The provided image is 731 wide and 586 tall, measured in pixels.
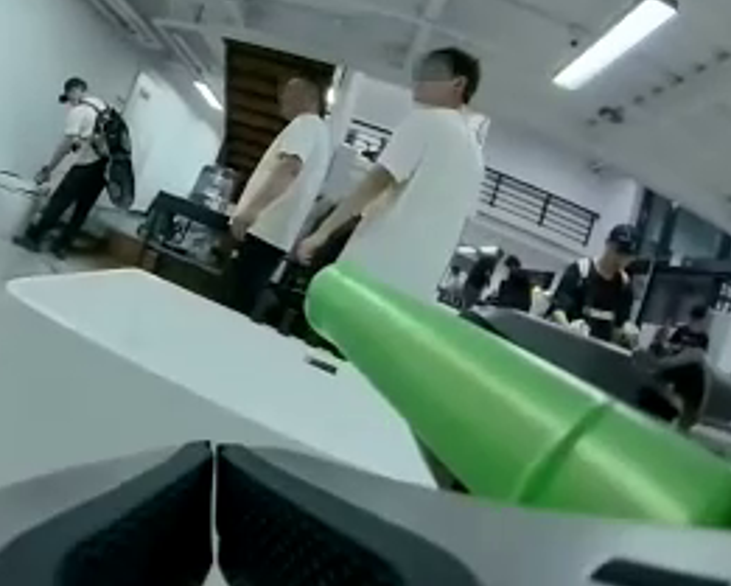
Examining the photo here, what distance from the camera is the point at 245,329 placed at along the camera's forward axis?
134.2 cm

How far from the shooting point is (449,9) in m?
3.00

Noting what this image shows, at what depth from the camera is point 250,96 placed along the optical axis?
4.67 meters

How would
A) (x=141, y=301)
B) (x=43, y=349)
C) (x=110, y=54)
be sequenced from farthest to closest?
(x=110, y=54) → (x=141, y=301) → (x=43, y=349)

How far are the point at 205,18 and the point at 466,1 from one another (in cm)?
262.2

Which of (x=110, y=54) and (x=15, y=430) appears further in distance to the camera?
(x=110, y=54)

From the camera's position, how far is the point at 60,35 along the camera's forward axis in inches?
113.50

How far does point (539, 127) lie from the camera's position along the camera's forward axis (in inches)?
164.09

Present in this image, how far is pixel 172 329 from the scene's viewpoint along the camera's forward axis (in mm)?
1305

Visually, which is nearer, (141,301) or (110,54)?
(141,301)

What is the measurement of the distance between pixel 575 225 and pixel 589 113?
5859 millimetres

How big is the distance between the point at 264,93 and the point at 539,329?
5.11 m

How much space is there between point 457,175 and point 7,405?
1547 millimetres

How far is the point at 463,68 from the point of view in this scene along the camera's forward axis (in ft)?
5.27

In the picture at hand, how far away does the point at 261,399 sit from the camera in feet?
4.31

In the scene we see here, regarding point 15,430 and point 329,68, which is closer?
point 15,430

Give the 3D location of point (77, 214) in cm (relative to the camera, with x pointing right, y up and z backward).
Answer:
(-240.2, 64.1, -296.7)

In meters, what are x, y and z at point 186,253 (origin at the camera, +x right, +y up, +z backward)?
(-1.683, 0.358, -3.782)

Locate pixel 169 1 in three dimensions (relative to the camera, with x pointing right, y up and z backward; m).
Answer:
(-1.844, 3.072, -3.456)

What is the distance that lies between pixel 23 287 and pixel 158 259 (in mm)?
3184

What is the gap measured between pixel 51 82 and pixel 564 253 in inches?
383.03

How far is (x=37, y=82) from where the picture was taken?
2857 mm

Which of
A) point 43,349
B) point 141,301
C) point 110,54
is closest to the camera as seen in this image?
point 43,349
